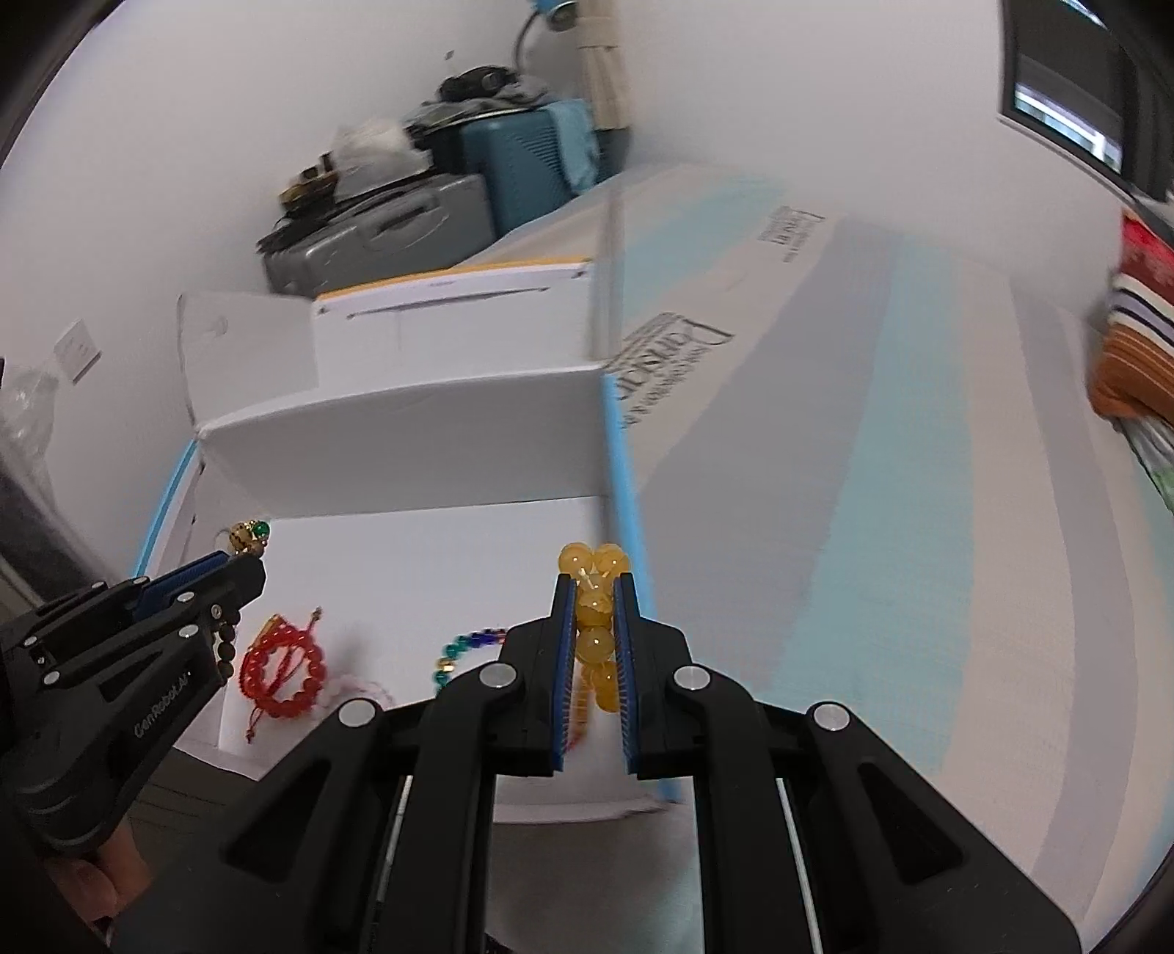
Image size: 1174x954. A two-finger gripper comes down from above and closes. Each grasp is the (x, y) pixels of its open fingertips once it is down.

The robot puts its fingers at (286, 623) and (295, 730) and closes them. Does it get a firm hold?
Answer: No

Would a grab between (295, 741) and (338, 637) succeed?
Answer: No

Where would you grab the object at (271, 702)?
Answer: [[263, 723], [303, 622]]

